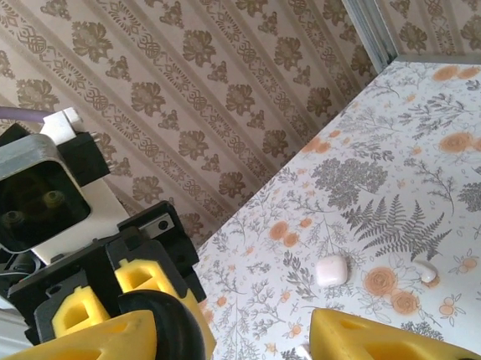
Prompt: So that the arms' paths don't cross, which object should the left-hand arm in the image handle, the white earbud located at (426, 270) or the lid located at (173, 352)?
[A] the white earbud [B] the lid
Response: B

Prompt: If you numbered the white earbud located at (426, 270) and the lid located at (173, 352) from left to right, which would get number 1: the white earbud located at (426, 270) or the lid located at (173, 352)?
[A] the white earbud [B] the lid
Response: B

